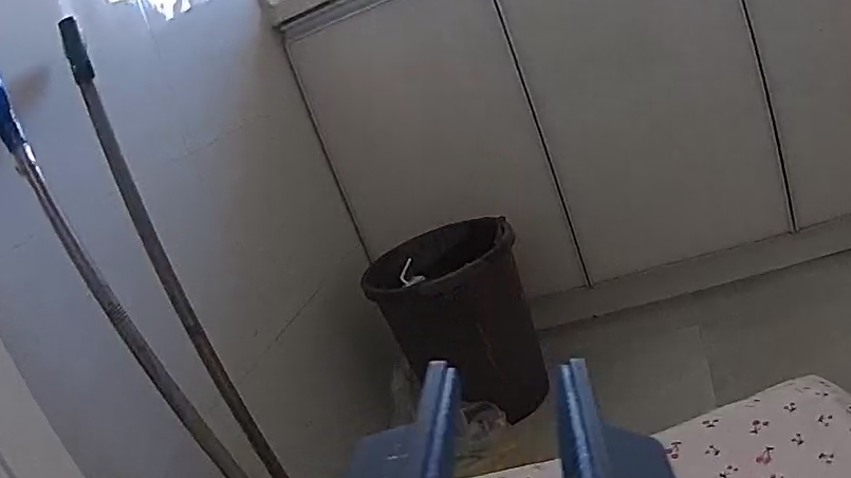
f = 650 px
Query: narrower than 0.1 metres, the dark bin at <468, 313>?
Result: Nope.
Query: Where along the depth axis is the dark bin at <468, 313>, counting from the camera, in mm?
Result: Around 962 millimetres.
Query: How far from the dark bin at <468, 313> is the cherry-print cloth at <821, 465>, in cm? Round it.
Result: Close to 63 centimetres.
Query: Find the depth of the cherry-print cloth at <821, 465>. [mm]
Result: 405 millimetres from the camera.
